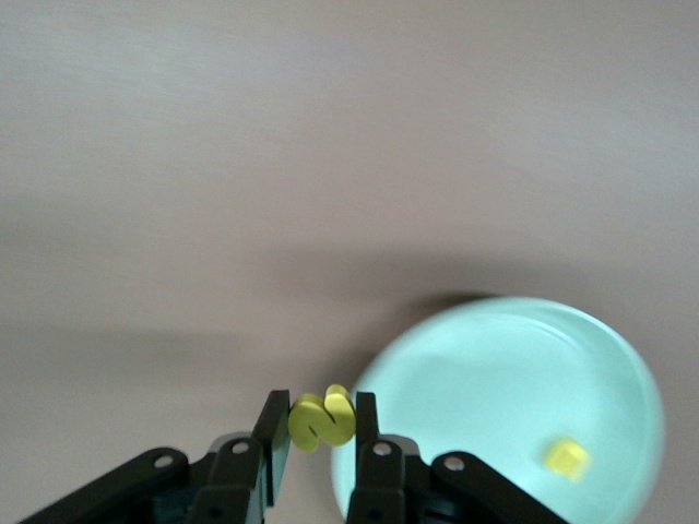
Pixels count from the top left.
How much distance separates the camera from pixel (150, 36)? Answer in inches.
8.4 in
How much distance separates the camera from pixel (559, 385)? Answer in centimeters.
27.0 cm
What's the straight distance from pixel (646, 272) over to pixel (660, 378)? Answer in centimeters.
7.7 cm
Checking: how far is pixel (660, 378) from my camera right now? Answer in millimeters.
280 mm
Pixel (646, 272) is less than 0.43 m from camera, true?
Yes
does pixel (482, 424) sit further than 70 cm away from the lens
No
